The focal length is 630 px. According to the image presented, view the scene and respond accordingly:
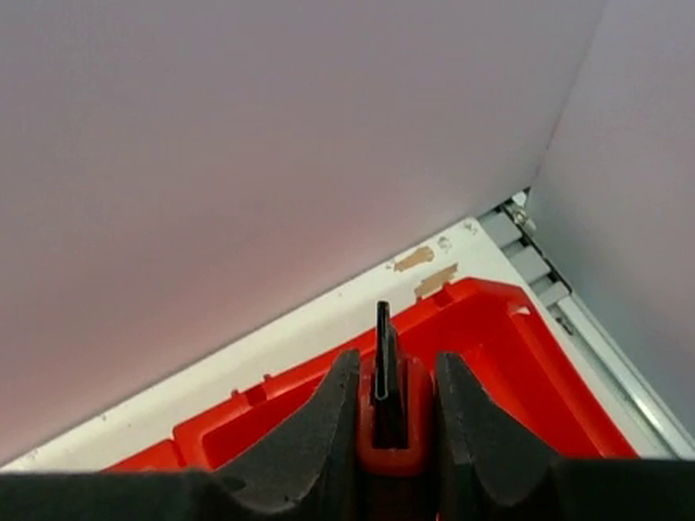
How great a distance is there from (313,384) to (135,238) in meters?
0.09

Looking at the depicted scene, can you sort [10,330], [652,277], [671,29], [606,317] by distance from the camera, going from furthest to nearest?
[606,317], [652,277], [671,29], [10,330]

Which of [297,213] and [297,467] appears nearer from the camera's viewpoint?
[297,467]

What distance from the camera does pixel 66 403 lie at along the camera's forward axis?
0.30 m

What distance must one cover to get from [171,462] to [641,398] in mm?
256

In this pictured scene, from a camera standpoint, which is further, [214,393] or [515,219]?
[515,219]

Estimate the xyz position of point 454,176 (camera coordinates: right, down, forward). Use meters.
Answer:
(0.058, -0.045, 0.334)

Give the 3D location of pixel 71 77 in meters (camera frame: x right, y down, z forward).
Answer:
(-0.073, -0.048, 0.173)

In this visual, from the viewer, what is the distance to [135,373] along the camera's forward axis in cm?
31.6

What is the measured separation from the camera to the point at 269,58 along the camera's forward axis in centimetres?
20.3

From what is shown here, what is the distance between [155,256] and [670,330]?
265 mm

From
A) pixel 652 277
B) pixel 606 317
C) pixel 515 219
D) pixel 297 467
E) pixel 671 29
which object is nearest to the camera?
pixel 297 467

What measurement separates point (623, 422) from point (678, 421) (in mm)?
43

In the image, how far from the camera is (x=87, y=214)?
0.22 meters

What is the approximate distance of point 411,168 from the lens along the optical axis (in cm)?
30.4

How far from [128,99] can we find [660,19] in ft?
0.74

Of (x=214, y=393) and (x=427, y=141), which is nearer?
(x=427, y=141)

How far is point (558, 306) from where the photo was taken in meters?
0.37

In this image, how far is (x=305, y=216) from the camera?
0.29 metres

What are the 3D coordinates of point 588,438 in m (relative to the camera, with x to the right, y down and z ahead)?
(0.108, 0.080, 0.272)

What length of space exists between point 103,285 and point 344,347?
0.10 m

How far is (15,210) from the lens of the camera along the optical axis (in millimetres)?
198

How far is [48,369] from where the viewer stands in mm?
276
